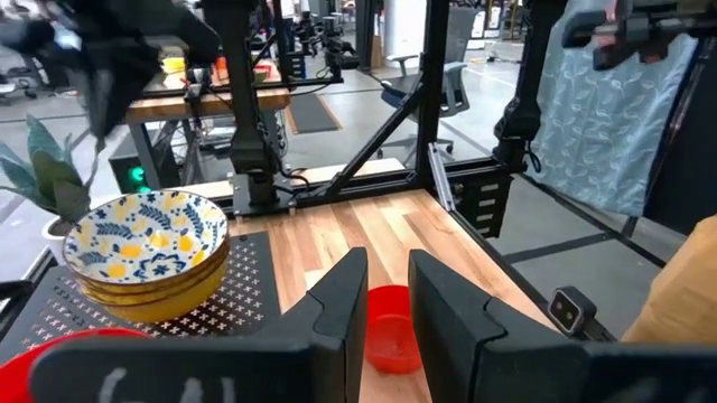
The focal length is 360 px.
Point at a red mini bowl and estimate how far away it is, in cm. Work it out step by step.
Location: (392, 345)
Opposite edges: (380, 287), (396, 373)
Span in pixels = √((396 - 380)² + (373 - 287)²) = 87 px
Real span ≈ 11.6 cm
Depth = focal length · real span / span in pixels = 360 · 11.6 / 87 = 48.0 cm
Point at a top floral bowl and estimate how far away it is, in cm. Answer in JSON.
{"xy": [148, 236], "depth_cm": 34.9}
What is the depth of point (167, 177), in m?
1.996
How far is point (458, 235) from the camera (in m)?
0.695
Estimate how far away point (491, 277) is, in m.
0.594
